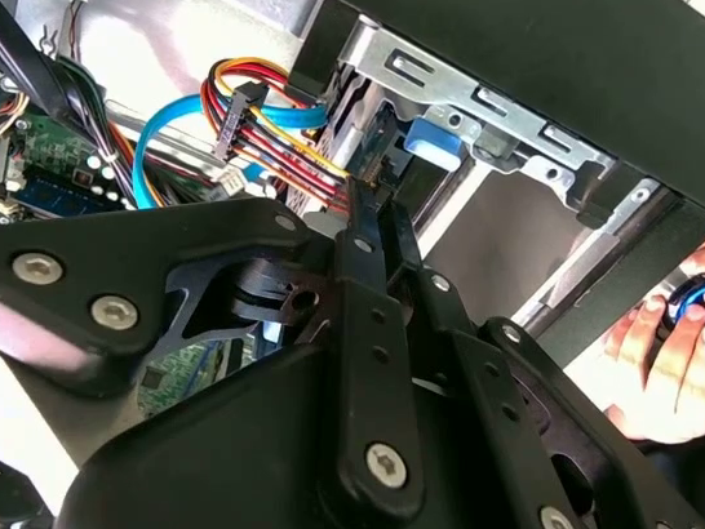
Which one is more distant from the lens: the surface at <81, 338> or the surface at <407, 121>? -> Between the surface at <407, 121> and the surface at <81, 338>, the one that lies farther from the camera is the surface at <407, 121>.
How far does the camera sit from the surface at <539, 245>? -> As far as I can tell, the surface at <539, 245> is 21.1 cm from the camera.
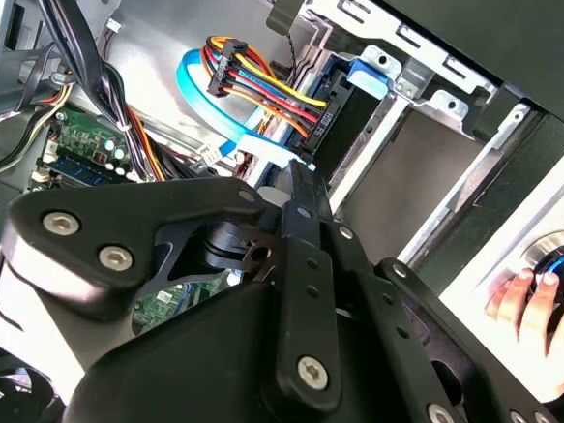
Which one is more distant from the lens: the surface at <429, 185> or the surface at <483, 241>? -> Between the surface at <483, 241> and the surface at <429, 185>, the one that lies farther from the camera is the surface at <429, 185>.
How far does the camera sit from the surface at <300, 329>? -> As far as I can tell, the surface at <300, 329> is 7.2 cm from the camera.
